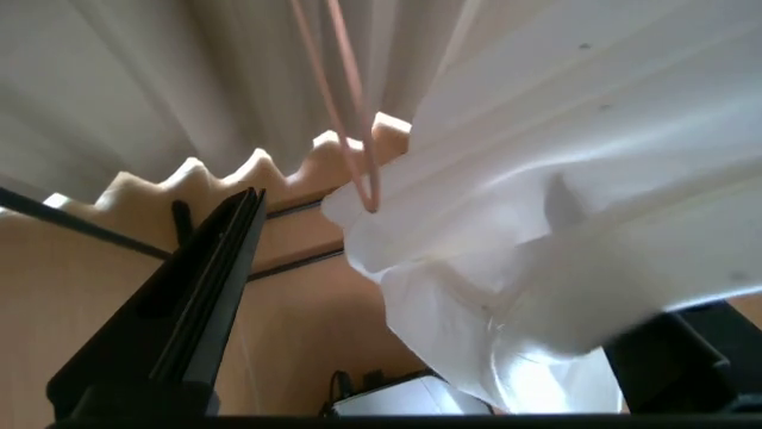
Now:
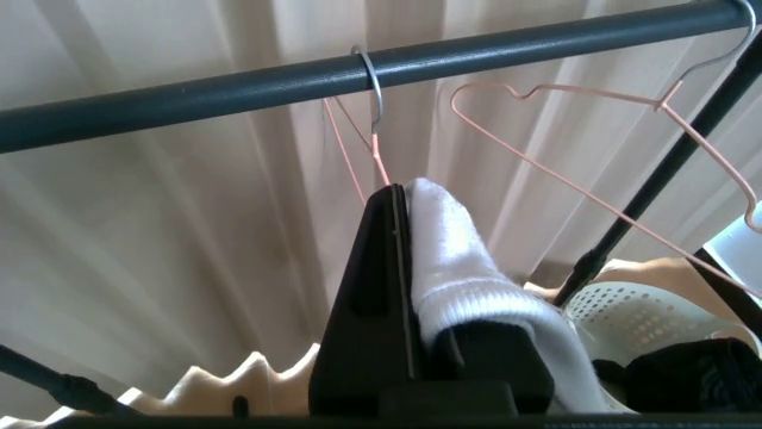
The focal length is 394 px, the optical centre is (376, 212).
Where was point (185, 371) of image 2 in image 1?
[112, 176]
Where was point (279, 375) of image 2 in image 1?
[220, 181]
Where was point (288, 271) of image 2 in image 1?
[205, 41]
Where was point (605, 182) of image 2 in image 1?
out of view
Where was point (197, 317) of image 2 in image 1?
[99, 103]
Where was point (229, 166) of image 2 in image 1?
out of view
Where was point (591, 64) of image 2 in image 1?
out of view
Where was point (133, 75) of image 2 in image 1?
out of view
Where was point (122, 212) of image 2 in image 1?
out of view
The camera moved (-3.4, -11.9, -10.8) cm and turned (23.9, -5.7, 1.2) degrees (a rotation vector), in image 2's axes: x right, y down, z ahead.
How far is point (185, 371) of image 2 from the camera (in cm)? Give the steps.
Match in image 1: (112, 176)
Lens distortion: small
With the camera's turn undone = (112, 176) rotated by (-23.9, 5.7, -1.2) degrees = (155, 348)
Parallax in x = 155 − 185 = -30 px
Pixels from centre = 155 − 376 = -221 px
Depth = (focal length × move right − pixels from centre × move ahead) / parallax = (394 × (-3.4) − (-221) × (-10.8)) / (-30) = (-1339.6 − 2386.8) / (-30) = -3726.4 / (-30) = 124.2 cm
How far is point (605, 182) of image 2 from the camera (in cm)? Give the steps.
Match in image 1: out of view, so can't triangulate
Estimated depth ≈ 98.5 cm
